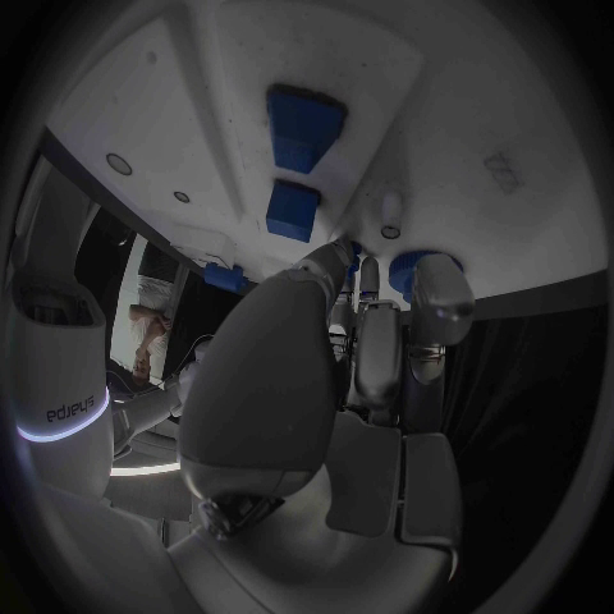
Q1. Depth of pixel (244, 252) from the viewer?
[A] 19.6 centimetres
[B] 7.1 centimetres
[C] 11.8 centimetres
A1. A

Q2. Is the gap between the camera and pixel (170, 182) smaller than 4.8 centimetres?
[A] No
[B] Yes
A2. A

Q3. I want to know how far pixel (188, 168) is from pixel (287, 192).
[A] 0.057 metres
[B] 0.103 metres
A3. A

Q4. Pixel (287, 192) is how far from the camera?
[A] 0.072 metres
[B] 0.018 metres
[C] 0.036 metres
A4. A

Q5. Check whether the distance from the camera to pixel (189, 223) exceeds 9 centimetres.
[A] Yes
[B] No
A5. A

